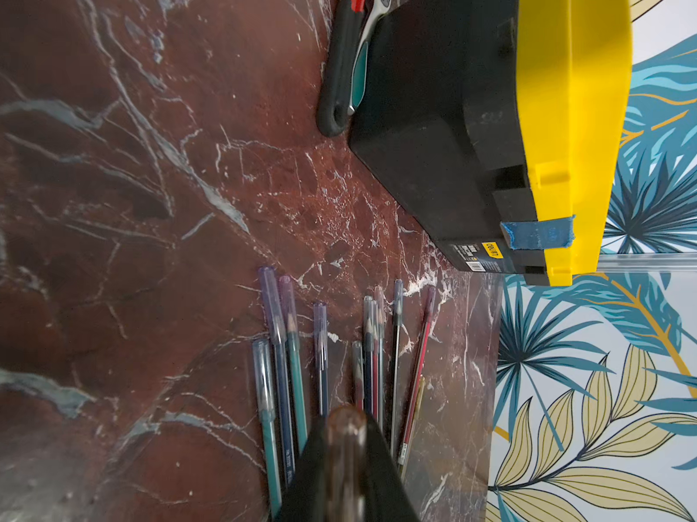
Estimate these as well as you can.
camera-to-point (543, 390) distance - 29.5 in
point (668, 64) depth from viewpoint - 15.8 in
distance between point (543, 390) and point (505, 229) - 25.9 in
more remote of point (505, 229) and point (475, 498) - point (475, 498)
depth offset point (544, 398) relative to point (155, 264) - 23.8 in
point (160, 502) z distance from camera - 5.4 in
Distance (point (475, 498), point (668, 64)) - 29.3 in
